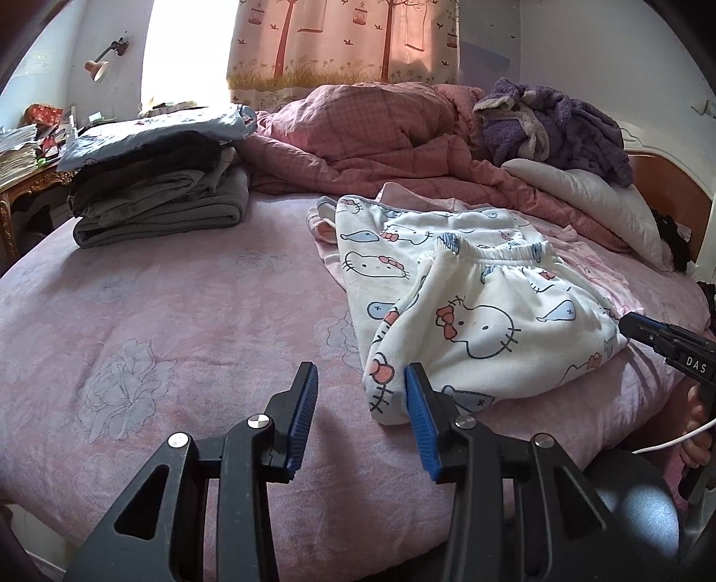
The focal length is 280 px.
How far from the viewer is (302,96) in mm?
1048

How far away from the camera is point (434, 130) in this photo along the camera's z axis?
55.0cm

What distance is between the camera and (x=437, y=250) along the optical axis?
0.574 ft

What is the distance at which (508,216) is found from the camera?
314 mm

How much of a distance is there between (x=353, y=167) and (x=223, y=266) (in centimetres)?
34.3

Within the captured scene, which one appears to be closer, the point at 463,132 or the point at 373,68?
the point at 463,132

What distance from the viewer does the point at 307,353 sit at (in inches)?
6.19

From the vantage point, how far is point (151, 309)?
0.565ft

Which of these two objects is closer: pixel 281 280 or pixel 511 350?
pixel 511 350

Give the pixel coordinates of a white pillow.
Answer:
[595,201]

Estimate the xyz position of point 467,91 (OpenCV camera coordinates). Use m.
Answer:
(0.347, -0.652, 0.631)

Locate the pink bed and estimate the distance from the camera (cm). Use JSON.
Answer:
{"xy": [178, 340], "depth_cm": 15.2}

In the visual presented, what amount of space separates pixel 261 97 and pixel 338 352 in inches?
55.66

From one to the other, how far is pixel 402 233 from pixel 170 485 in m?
0.260

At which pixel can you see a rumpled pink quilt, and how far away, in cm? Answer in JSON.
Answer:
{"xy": [367, 134], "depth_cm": 45.4}

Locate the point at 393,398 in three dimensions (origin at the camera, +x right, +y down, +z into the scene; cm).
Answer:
(1.6, 4.3, 11.3)

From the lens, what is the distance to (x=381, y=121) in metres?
0.439

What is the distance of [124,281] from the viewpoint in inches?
7.82

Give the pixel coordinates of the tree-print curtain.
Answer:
[339,40]

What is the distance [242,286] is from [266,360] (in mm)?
87

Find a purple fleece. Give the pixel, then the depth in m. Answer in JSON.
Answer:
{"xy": [555, 120], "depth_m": 0.451}

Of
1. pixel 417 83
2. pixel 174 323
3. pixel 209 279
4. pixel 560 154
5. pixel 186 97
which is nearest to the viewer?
pixel 174 323
